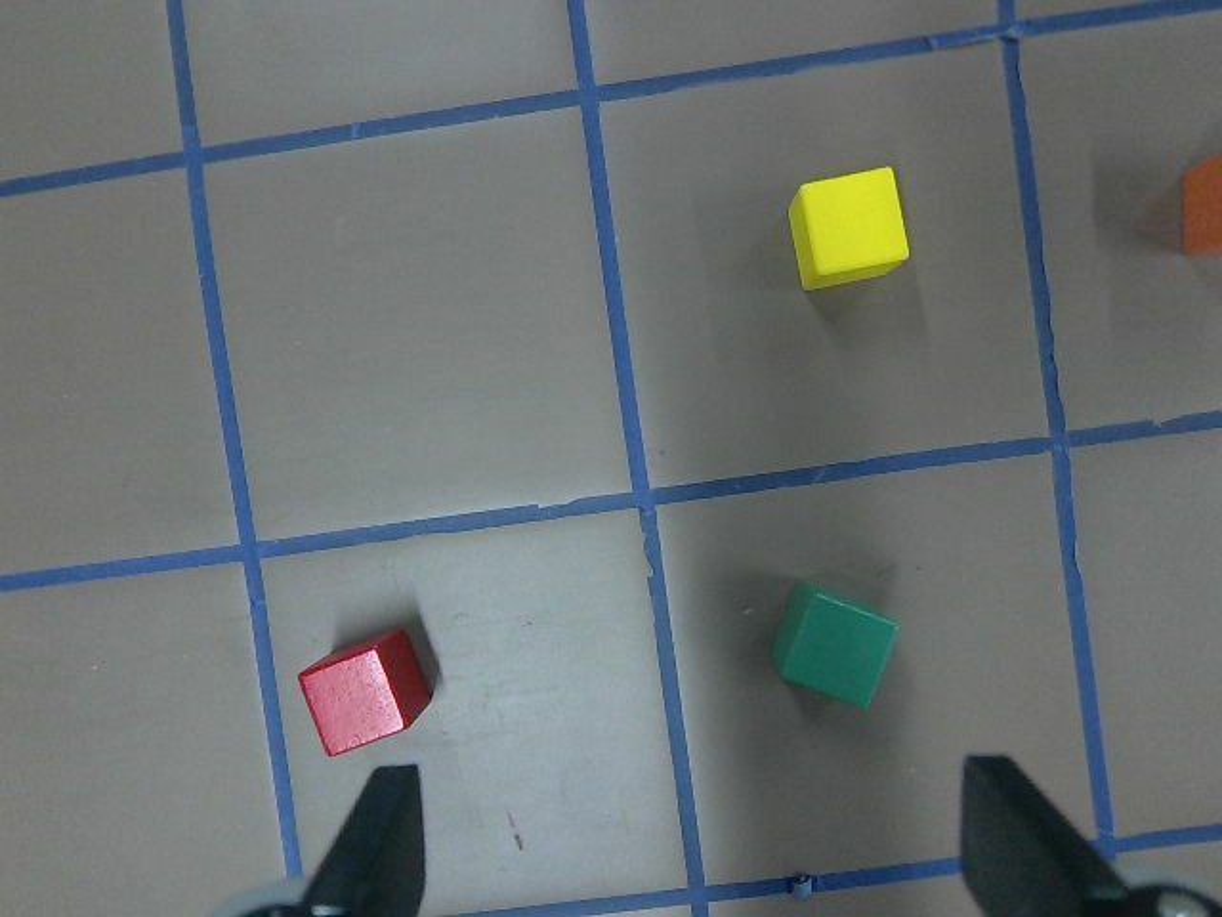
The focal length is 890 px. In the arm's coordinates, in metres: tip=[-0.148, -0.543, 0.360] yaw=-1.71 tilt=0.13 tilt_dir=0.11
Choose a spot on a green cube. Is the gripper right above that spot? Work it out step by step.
Green cube: at (833, 644)
Where the gripper would land: (664, 570)
Gap right in the image ~ 0.088 m
Gap up in the image ~ -0.035 m
Image right, in the arm's axes = (cos(yaw), sin(yaw)) = (cos(-1.71), sin(-1.71)) = (-0.139, -0.990)
Image up, in the arm's axes = (-sin(yaw), cos(yaw)) = (0.990, -0.139)
Move = gap right * image right + gap up * image up = 0.088 * (-0.139, -0.990) + (-0.035) * (0.990, -0.139) = (-0.047, -0.082) m
Target = tip + move = (-0.148, -0.543) + (-0.047, -0.082) = (-0.195, -0.625) m
Length of the move = sqrt((-0.047)**2 + (-0.082)**2) = 0.095 m
Lined up (within 0.02 m)? 0.095 >= 0.02, so no
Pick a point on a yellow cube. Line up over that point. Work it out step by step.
Yellow cube: at (846, 218)
Where the gripper would land: (664, 570)
Gap right in the image ~ 0.098 m
Gap up in the image ~ 0.187 m
Image right, in the arm's axes = (cos(yaw), sin(yaw)) = (cos(-1.71), sin(-1.71)) = (-0.139, -0.990)
Image up, in the arm's axes = (-sin(yaw), cos(yaw)) = (0.990, -0.139)
Move = gap right * image right + gap up * image up = 0.098 * (-0.139, -0.990) + 0.187 * (0.990, -0.139) = (0.172, -0.123) m
Target = tip + move = (-0.148, -0.543) + (0.172, -0.123) = (0.024, -0.666) m
Length of the move = sqrt(0.172**2 + (-0.123)**2) = 0.211 m
Lined up already (within 0.02 m)? 0.211 >= 0.02, so no
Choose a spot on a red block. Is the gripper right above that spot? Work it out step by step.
Red block: at (367, 692)
Where the gripper would land: (664, 570)
Gap right in the image ~ -0.163 m
Gap up in the image ~ -0.058 m
Image right, in the arm's axes = (cos(yaw), sin(yaw)) = (cos(-1.71), sin(-1.71)) = (-0.139, -0.990)
Image up, in the arm's axes = (-sin(yaw), cos(yaw)) = (0.990, -0.139)
Move = gap right * image right + gap up * image up = -0.163 * (-0.139, -0.990) + (-0.058) * (0.990, -0.139) = (-0.035, 0.169) m
Target = tip + move = (-0.148, -0.543) + (-0.035, 0.169) = (-0.183, -0.374) m
Length of the move = sqrt((-0.035)**2 + 0.169**2) = 0.173 m
Lined up (within 0.02 m)? 0.173 >= 0.02, so no
